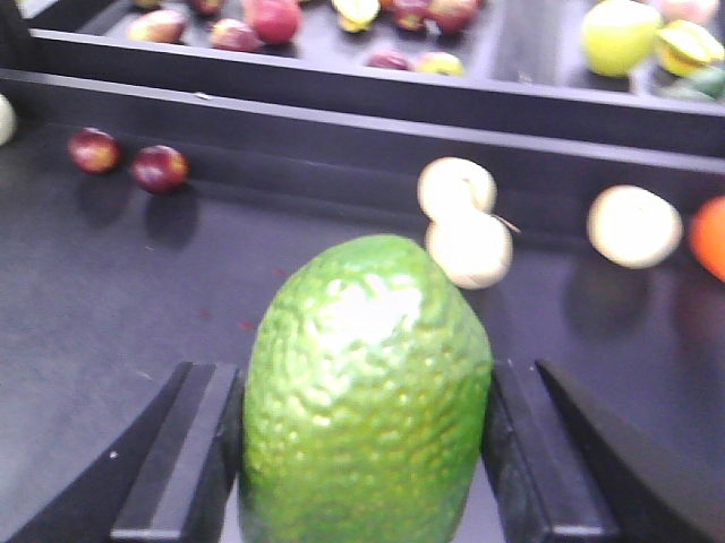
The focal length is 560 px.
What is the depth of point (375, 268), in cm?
10.8
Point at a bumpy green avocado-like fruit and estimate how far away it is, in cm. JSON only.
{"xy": [366, 389], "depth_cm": 9.9}
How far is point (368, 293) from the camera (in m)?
0.104
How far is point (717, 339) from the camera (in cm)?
55.7
